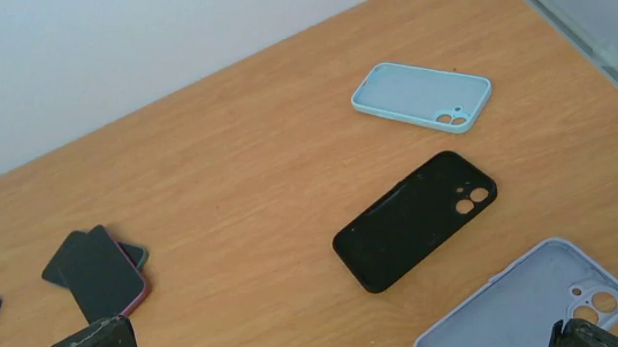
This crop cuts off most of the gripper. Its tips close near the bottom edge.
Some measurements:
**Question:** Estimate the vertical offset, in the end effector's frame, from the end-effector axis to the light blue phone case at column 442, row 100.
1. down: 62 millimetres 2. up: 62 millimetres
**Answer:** 1. down: 62 millimetres

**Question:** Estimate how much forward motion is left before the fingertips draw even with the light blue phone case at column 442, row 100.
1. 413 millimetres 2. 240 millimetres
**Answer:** 1. 413 millimetres

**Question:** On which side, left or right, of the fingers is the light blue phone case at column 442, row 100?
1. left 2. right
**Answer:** 2. right

